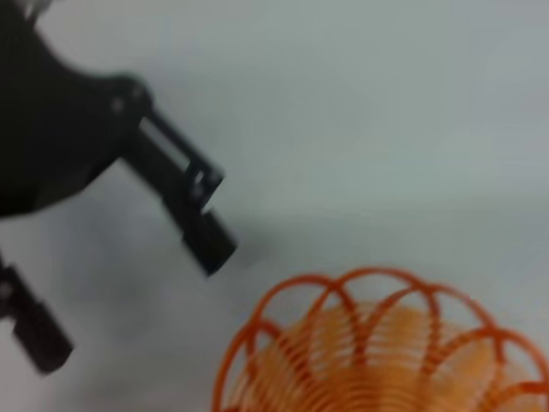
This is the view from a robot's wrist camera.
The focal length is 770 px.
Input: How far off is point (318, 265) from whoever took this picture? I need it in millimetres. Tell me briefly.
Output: The camera is separated from point (318, 265) by 332 mm.
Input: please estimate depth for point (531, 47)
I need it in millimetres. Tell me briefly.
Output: Looking through the camera, point (531, 47) is about 441 mm away.
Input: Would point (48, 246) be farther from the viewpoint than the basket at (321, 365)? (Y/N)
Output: Y.
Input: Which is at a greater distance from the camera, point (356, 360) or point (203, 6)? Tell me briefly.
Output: Of point (356, 360) and point (203, 6), the one with the larger depth is point (203, 6).
